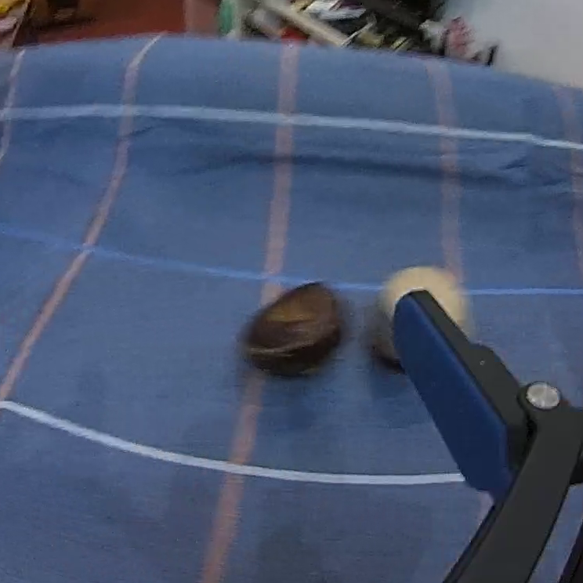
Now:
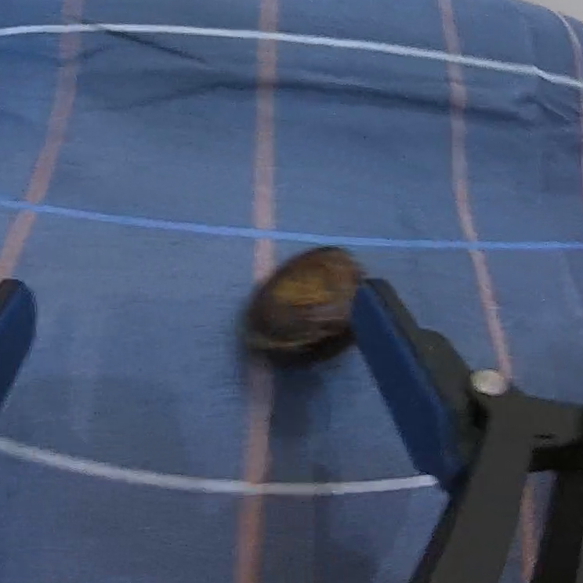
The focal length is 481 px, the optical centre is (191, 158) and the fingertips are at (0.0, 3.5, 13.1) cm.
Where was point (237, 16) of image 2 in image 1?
[260, 100]
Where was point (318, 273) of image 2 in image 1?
[303, 300]
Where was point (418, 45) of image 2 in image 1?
[418, 121]
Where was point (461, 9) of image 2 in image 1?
[461, 89]
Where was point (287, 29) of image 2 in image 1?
[302, 111]
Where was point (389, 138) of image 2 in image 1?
[388, 201]
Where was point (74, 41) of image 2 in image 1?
[127, 123]
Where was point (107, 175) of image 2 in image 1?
[148, 227]
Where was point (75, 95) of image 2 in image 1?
[126, 164]
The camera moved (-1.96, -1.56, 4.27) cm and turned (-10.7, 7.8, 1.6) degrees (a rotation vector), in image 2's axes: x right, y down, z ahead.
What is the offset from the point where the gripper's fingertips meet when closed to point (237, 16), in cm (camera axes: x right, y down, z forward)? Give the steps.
In image 1: (260, 100)
Lens distortion: small
Corrected for the turn = (260, 100) rotated by (10.7, -7.8, -1.6) degrees = (192, 6)
Shift in x = 192 − 237 = -45 px
Pixels from centre = 192 − 191 = 1 px
Depth = (focal length × move right − pixels from centre × move ahead) / shift = (481 × (-1.96) − 1 × 4.27) / (-45) = (-942.76 − 4.27) / (-45) = -947.03 / (-45) = 21.0 cm
Right of the camera ≈ 2.1 cm
Down from the camera ≈ -6.4 cm
From the fingertips = (right, down, depth) − fingertips = (2.1, -6.4, 21.0) − (0.0, 3.5, 13.1) = (2.1, -9.9, 7.9) cm
If I closed now, would that point be between the fingertips? no
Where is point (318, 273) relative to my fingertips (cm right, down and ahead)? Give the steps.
In image 1: (303, 300)
Lens distortion: small
Corrected for the turn = (303, 300) rotated by (10.7, -7.8, -1.6) degrees = (235, 202)
Shift in x = 235 − 318 = -83 px
Pixels from centre = 235 − 191 = 44 px
Depth = (focal length × move right − pixels from centre × move ahead) / shift = (481 × (-1.96) − 44 × 4.27) / (-83) = (-942.76 − 187.88) / (-83) = -1130.64 / (-83) = 13.6 cm
Right of the camera ≈ 3.7 cm
Down from the camera ≈ 3.4 cm
From the fingertips = (right, down, depth) − fingertips = (3.7, 3.4, 13.6) − (0.0, 3.5, 13.1) = (3.7, -0.1, 0.5) cm
If I closed now, would that point be between the fingertips? maybe
